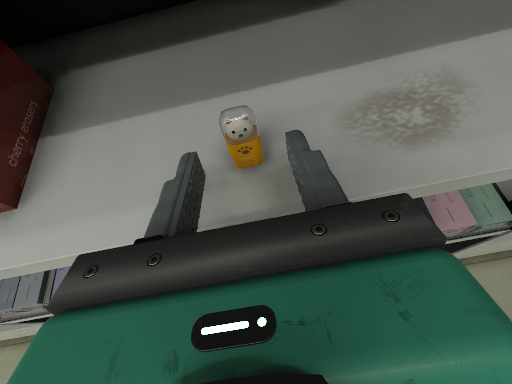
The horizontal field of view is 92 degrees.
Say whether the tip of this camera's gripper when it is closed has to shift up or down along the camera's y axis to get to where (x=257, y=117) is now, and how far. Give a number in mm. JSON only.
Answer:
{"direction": "up", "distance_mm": 44}

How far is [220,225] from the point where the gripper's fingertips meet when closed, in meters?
0.058

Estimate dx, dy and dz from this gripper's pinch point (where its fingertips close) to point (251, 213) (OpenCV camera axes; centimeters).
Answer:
(0.5, 4.1, 2.5)

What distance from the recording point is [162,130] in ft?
0.782

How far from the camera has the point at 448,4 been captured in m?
0.255

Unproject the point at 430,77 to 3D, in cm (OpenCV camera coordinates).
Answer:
(15.3, -10.0, 21.8)

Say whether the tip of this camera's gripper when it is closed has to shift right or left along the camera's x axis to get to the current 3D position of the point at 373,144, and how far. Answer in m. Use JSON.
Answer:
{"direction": "right", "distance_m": 0.101}

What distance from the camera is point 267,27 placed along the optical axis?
28.3 centimetres

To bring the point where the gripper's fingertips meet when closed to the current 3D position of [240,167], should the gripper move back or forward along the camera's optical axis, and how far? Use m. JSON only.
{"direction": "forward", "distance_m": 0.038}

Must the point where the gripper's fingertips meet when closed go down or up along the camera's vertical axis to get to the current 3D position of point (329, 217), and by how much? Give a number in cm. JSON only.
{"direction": "down", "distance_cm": 3.2}

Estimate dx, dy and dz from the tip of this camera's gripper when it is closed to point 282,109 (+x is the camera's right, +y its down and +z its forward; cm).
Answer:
(3.2, -5.1, 6.4)

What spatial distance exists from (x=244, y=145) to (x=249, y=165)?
2.7 centimetres

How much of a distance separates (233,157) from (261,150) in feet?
0.072

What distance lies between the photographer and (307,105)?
0.225 meters

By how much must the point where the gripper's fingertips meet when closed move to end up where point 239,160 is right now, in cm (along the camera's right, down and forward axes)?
(-0.5, 0.0, 2.8)

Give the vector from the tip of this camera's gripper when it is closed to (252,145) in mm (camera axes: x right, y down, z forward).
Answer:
(6, -9, 14)

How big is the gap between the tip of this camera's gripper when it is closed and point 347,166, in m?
0.084

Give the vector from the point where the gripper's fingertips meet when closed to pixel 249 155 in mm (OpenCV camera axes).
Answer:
(3, -3, 25)

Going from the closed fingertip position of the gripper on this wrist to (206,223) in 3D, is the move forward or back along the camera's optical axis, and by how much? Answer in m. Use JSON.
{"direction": "forward", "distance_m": 0.027}
